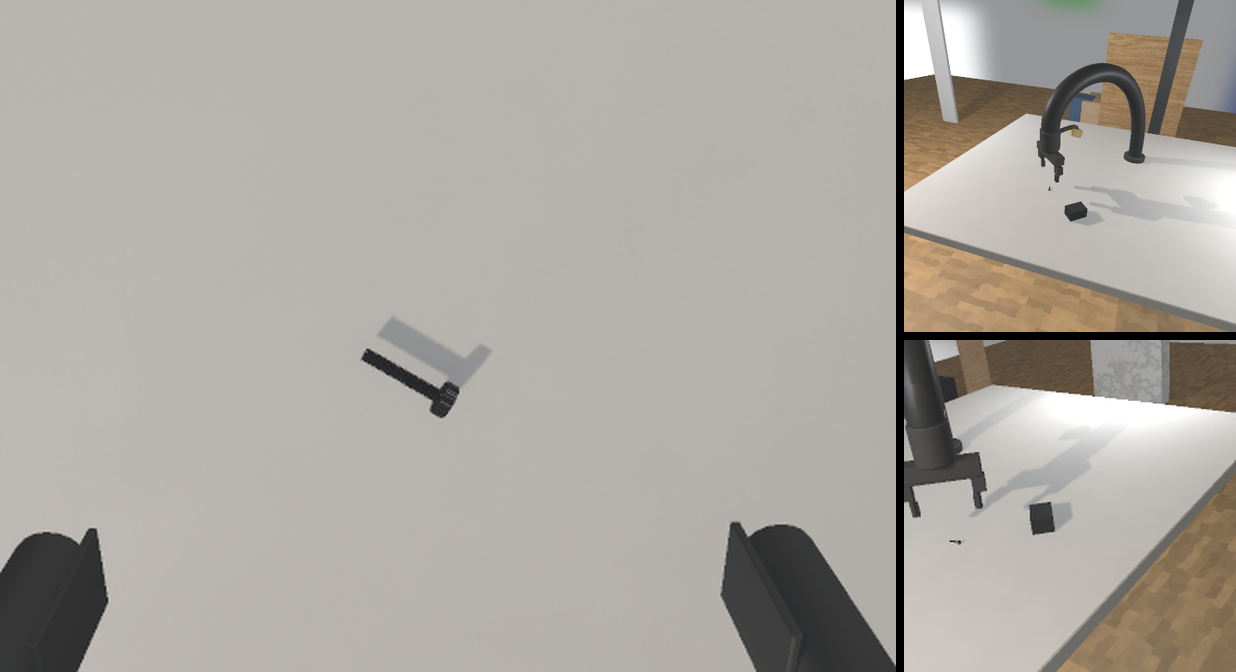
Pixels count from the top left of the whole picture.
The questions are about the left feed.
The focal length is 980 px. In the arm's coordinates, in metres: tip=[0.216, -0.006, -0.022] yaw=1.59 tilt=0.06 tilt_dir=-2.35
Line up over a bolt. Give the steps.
Bolt: pixel (437, 396)
Going straight down, the gripper lands at: (423, 392)
Offset right in the picture: about 0.002 m
Offset up in the picture: about -0.001 m
Picture right, in the arm's axes = (cos(yaw), sin(yaw)) = (cos(1.59), sin(1.59)) = (-0.019, 1.000)
Picture up, in the arm's axes = (-sin(yaw), cos(yaw)) = (-1.000, -0.019)
Move = offset right * picture right + offset up * picture up = 0.002 * (-0.019, 1.000) + (-0.001) * (-1.000, -0.019) = (0.001, 0.002) m
Goal = tip + move = (0.216, -0.006) + (0.001, 0.002) = (0.217, -0.004) m
Length of the move = sqrt(0.001^2 + 0.002^2) = 0.002 m
Lined up to begin with (within 0.02 m)? 0.002 < 0.02, so yes
